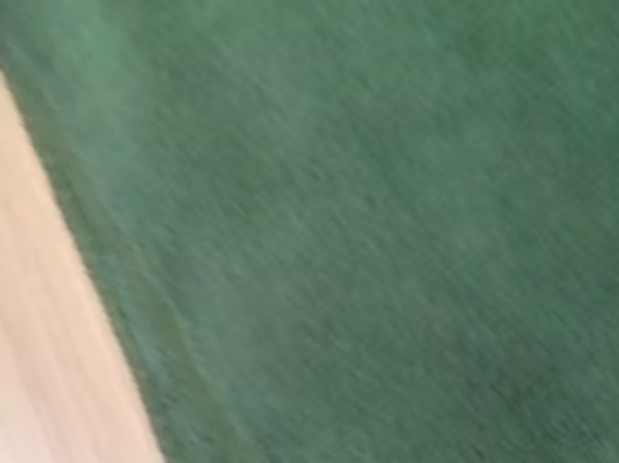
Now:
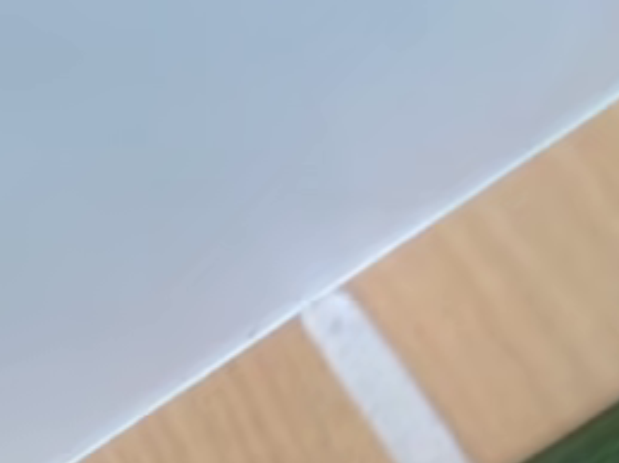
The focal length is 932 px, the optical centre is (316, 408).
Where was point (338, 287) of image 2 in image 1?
out of view
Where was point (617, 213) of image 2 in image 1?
out of view
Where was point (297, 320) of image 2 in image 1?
out of view
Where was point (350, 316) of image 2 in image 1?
out of view
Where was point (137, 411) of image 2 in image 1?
out of view
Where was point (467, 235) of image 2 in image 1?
out of view
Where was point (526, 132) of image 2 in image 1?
out of view
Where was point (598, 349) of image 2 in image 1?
out of view
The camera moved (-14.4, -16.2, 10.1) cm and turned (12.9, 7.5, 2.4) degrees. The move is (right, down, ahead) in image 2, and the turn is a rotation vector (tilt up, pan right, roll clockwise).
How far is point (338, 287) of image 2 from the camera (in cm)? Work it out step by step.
Same point in image 1: out of view, so can't triangulate
Depth ~ 19.5 cm
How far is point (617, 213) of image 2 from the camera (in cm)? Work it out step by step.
Same point in image 1: out of view, so can't triangulate
Depth ~ 18.3 cm
